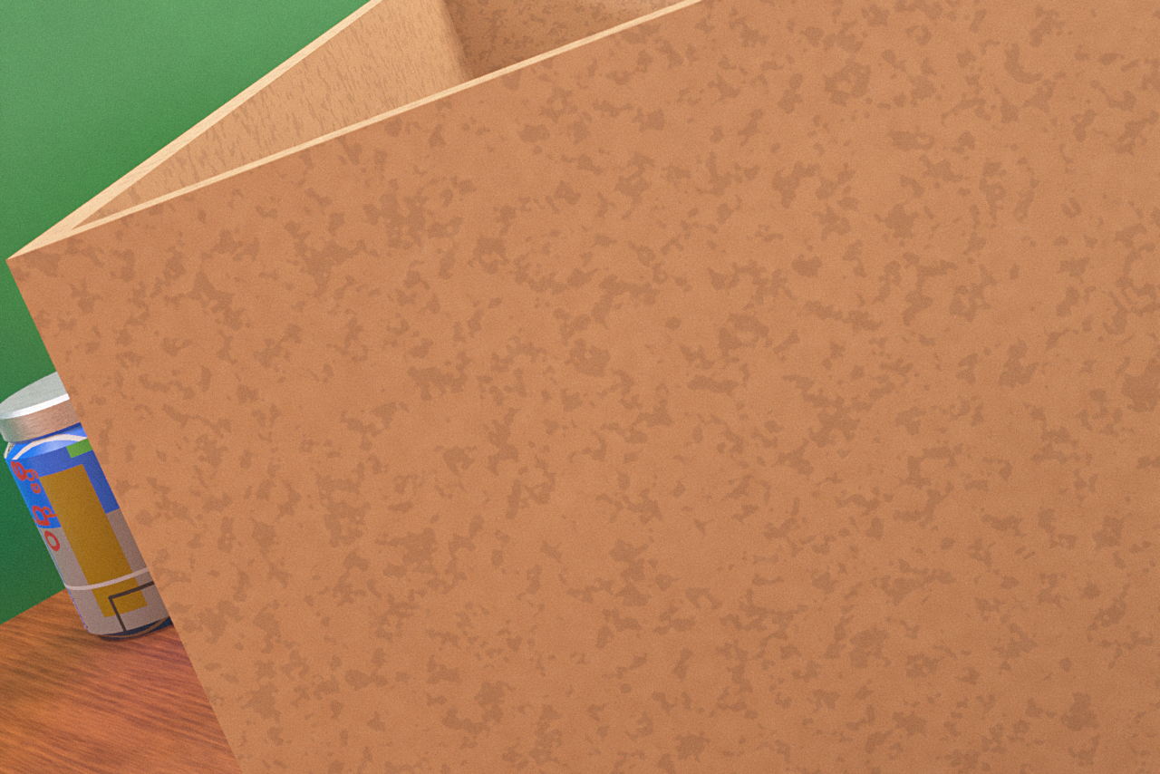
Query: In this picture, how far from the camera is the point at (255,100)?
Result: 0.582 m
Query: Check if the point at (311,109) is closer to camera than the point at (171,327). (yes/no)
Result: no
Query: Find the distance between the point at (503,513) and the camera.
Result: 0.413 m
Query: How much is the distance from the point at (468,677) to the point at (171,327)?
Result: 0.094 m
